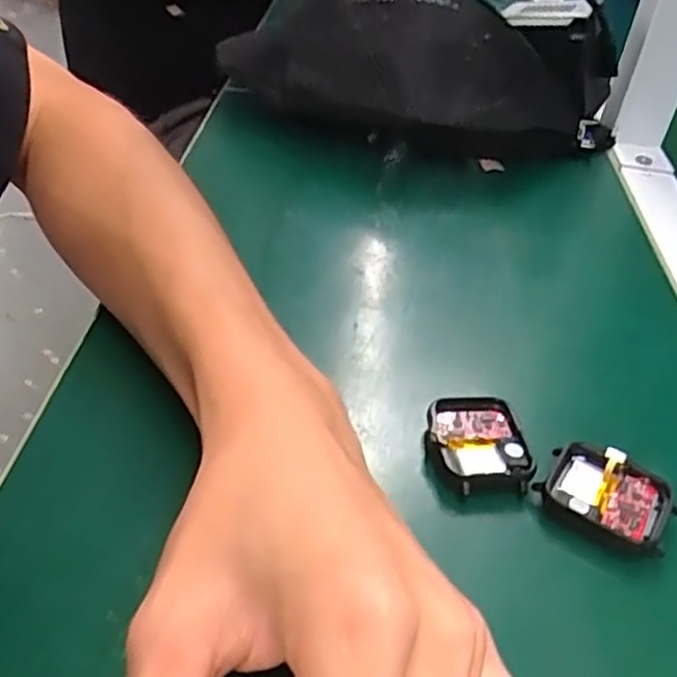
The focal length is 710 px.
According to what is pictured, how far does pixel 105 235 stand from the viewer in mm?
315

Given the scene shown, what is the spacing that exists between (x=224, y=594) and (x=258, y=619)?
0.011 m

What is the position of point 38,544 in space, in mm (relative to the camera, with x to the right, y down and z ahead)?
(-101, 70, 242)

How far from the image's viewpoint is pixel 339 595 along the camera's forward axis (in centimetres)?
15.8

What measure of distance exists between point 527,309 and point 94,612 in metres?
0.278

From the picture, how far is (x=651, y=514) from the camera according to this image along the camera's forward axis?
265 mm

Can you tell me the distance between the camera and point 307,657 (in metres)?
0.157

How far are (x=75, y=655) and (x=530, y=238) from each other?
1.090 feet

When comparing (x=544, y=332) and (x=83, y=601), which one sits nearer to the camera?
(x=83, y=601)

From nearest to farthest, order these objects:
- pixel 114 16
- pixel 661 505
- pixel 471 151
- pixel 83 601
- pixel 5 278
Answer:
1. pixel 83 601
2. pixel 661 505
3. pixel 471 151
4. pixel 114 16
5. pixel 5 278

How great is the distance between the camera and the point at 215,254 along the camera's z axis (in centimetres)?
29.6

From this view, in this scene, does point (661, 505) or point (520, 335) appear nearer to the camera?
point (661, 505)

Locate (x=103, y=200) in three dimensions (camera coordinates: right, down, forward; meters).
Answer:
(-0.105, -0.062, 0.321)

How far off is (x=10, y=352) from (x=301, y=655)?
1.420 meters

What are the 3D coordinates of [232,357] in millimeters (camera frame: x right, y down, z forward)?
(-36, 6, 245)

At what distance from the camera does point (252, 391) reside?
0.771ft

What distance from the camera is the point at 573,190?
1.523 ft

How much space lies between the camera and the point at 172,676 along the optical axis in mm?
168

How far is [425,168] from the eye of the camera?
482 mm

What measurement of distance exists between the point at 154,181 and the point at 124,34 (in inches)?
29.92

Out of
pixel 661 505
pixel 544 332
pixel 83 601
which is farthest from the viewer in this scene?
pixel 544 332

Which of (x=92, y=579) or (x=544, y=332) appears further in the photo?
(x=544, y=332)

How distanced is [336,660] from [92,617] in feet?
0.350
